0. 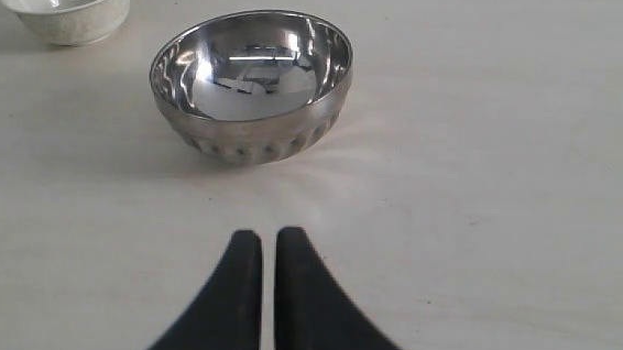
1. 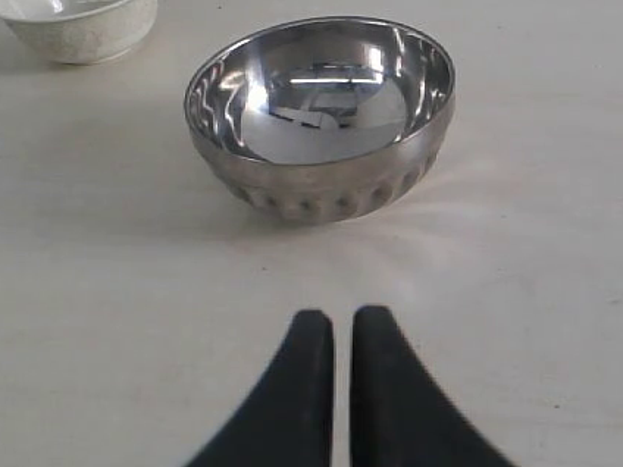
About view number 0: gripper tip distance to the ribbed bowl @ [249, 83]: 27 centimeters
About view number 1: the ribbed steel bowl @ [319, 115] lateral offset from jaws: Left: 1 centimeter
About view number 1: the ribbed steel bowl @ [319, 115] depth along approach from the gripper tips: 27 centimeters
